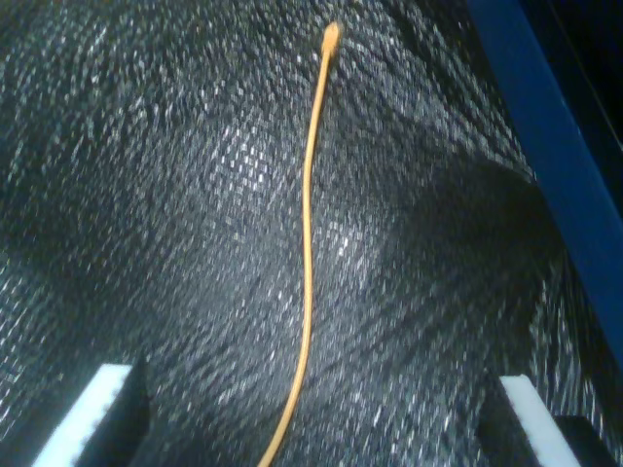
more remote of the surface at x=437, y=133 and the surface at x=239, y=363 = the surface at x=437, y=133
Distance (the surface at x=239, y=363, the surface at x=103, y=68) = 281 mm
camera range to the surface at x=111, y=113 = 505 mm
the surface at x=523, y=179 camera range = 498 mm
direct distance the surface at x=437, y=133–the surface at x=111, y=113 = 278 mm
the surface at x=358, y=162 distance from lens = 498 mm
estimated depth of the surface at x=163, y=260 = 467 mm
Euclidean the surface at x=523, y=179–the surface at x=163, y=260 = 302 mm
